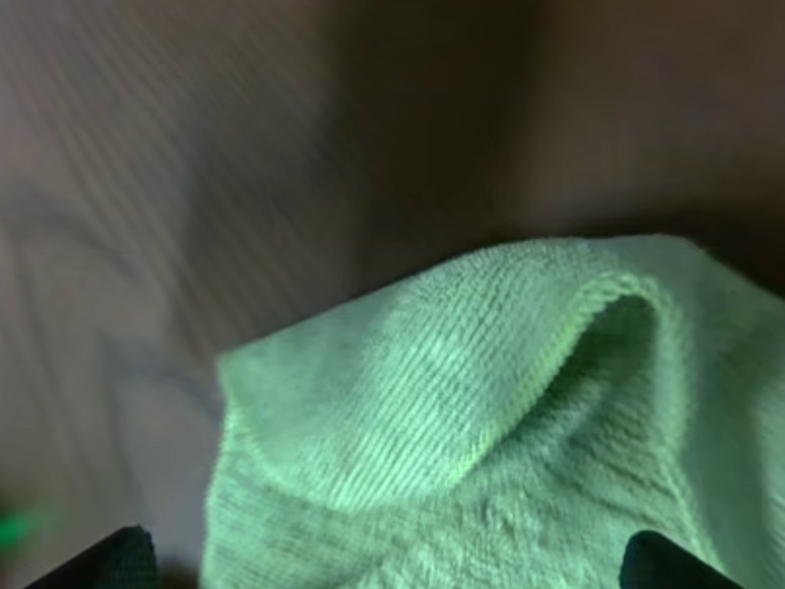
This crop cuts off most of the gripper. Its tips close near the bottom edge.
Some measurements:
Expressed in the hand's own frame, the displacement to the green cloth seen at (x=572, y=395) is 4.3 cm to the right, 0.1 cm up and 5.6 cm forward.
